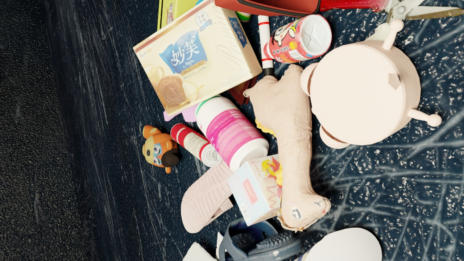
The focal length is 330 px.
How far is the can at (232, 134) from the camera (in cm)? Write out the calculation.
Edge pixels: (206, 99), (252, 159)
True size across the line of sight ≈ 15.0 cm
Size in pixels = √((252 - 206)² + (159 - 99)²) = 76 px
Distance from the camera = focal length · true size / size in pixels = 330 · 15.0 / 76 = 65.1 cm
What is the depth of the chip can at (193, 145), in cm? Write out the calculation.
Edge pixels: (173, 126), (220, 163)
True size across the line of sight ≈ 14.3 cm
Size in pixels = √((220 - 173)² + (163 - 126)²) = 60 px
Distance from the camera = focal length · true size / size in pixels = 330 · 14.3 / 60 = 78.7 cm
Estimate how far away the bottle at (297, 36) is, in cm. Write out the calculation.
Edge pixels: (264, 53), (331, 30)
True size across the line of sight ≈ 11.2 cm
Size in pixels = √((331 - 264)² + (53 - 30)²) = 71 px
Distance from the camera = focal length · true size / size in pixels = 330 · 11.2 / 71 = 52.1 cm
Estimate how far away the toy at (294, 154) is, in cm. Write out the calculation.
Edge pixels: (266, 76), (307, 228)
True size across the line of sight ≈ 26.0 cm
Size in pixels = √((307 - 266)² + (228 - 76)²) = 157 px
Distance from the camera = focal length · true size / size in pixels = 330 · 26.0 / 157 = 54.6 cm
